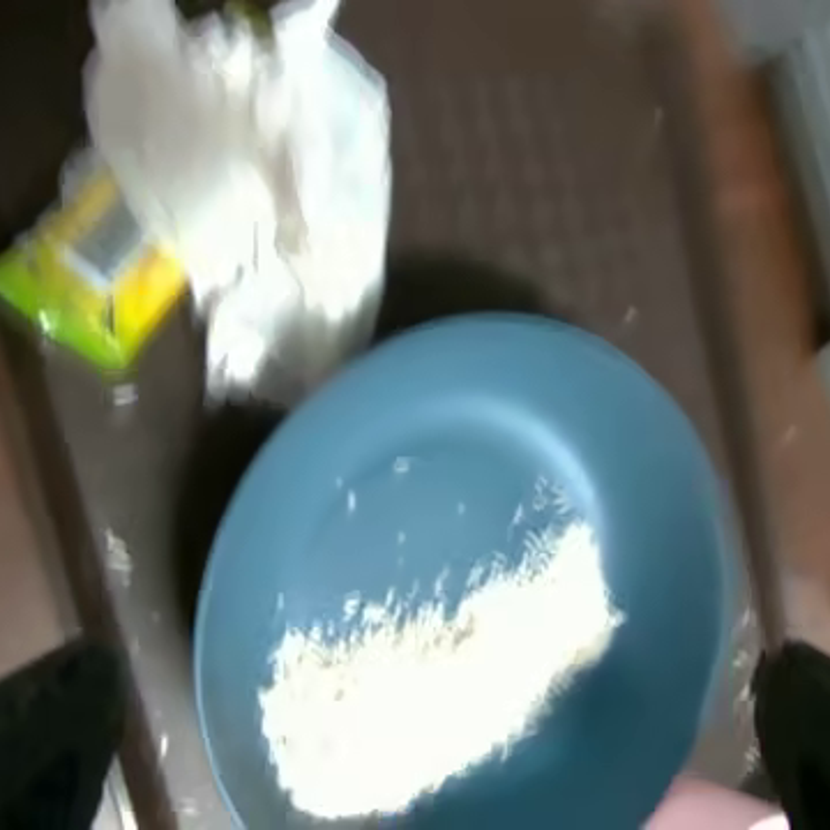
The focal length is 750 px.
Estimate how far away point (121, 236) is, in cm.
21.7
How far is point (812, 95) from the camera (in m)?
0.34
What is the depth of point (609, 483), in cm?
30.8
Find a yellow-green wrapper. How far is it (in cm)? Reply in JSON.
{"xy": [91, 275], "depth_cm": 21.4}
